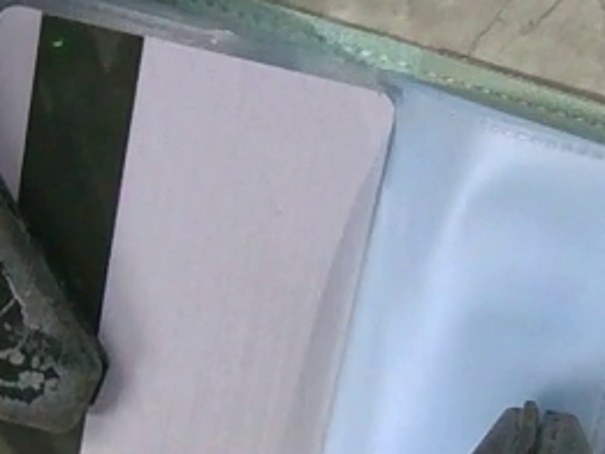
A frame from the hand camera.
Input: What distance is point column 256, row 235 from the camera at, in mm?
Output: About 163 mm.
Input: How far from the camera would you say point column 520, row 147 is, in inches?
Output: I'd estimate 5.8 in.
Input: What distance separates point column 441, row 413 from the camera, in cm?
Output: The camera is 15.9 cm from point column 441, row 413.
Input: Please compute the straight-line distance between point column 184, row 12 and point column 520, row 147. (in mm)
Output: Close to 61 mm.
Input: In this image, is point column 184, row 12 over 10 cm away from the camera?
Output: Yes
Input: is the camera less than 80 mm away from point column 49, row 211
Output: No
